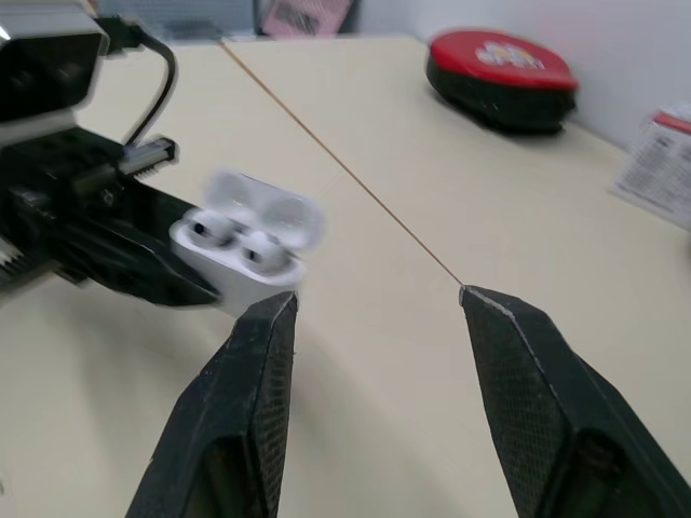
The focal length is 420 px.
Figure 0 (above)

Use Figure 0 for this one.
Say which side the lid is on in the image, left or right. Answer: right
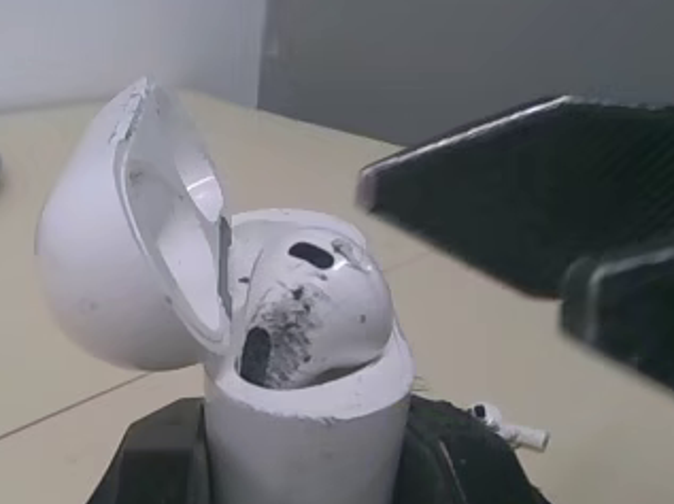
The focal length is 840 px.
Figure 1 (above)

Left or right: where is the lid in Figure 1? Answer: left
